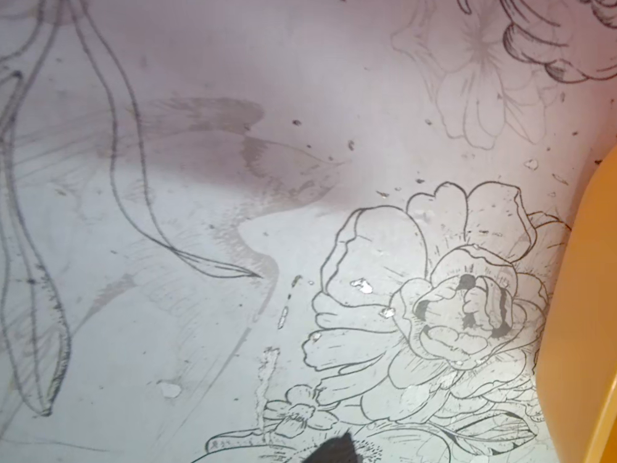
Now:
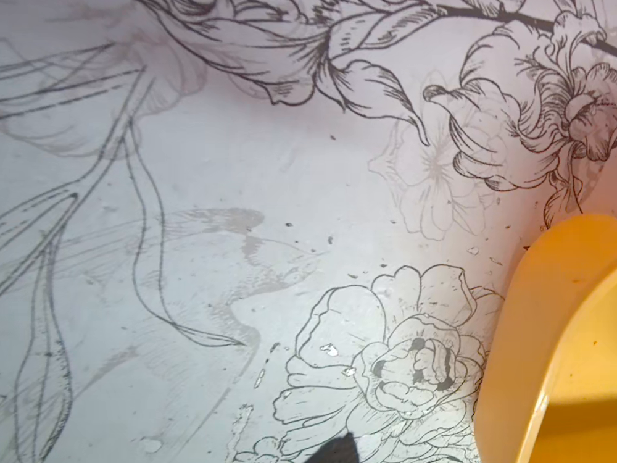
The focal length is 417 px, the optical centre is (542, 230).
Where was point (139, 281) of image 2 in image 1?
[121, 192]
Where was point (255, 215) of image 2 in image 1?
[252, 108]
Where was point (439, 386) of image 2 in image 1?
[494, 332]
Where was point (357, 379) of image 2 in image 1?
[397, 322]
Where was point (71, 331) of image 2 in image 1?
[51, 254]
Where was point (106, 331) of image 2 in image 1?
[93, 255]
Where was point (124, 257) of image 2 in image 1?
[98, 161]
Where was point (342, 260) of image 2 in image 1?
[367, 173]
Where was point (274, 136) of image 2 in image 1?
out of view
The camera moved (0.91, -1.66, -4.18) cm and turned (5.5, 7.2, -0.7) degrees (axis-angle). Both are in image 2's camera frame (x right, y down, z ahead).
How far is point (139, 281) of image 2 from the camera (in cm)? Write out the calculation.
Match in image 1: (121, 192)
Lens distortion: small
Without the rotation = (121, 192) rotated by (-5.5, -7.2, 0.7) degrees = (2, 223)
Shift in x = 2 - 139 = -137 px
Pixels from centre = 2 - 542 = -540 px
Depth = (focal length × move right - pixels from centre × move ahead) / shift = (417 × 0.91 - (-540) × (-4.18)) / (-137) = (379.47 - 2257.2) / (-137) = -1877.73 / (-137) = 13.7 cm
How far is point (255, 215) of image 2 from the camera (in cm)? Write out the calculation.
Match in image 1: (252, 108)
Lens distortion: small, but non-square pixels can throw off triangulation
Depth ≈ 14.6 cm
